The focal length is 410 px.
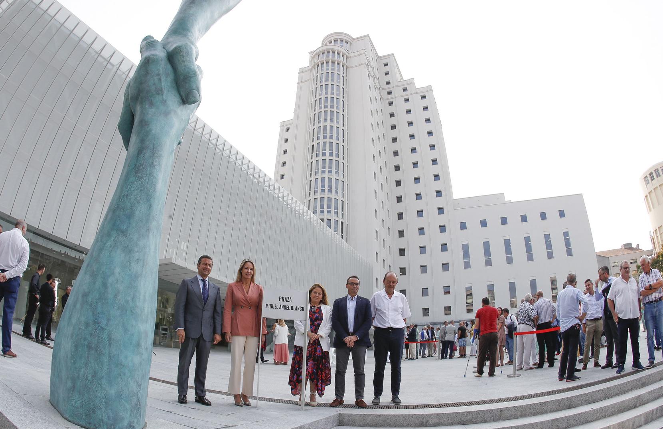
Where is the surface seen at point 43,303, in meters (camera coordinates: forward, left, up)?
(9.00, 6.47, -2.01)

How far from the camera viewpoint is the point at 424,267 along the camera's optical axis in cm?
5380

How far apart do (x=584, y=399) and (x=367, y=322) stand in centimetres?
302

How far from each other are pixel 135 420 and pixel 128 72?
62.2ft

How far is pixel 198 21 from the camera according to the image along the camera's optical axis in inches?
220

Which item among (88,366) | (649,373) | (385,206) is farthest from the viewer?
(385,206)

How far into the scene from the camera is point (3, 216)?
47.5 feet

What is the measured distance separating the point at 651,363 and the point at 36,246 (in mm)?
18759

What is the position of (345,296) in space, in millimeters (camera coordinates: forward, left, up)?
(5785, -192, -1157)

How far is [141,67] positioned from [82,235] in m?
14.2

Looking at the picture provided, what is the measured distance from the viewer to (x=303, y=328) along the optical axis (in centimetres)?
585

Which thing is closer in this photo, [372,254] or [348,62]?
[372,254]

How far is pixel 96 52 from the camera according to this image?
17361 millimetres

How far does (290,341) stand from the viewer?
2178 cm

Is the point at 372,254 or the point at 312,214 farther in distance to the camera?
the point at 372,254

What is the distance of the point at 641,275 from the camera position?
8253 millimetres

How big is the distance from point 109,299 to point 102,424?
1.03m

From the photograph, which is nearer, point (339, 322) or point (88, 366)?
point (88, 366)

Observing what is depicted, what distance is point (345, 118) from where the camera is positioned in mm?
55886

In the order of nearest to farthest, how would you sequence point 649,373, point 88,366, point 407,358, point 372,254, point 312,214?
1. point 88,366
2. point 649,373
3. point 407,358
4. point 312,214
5. point 372,254

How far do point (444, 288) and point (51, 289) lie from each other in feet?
156

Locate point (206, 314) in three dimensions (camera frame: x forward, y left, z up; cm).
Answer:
(526, 162, -130)

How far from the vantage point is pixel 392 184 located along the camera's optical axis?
60.5m
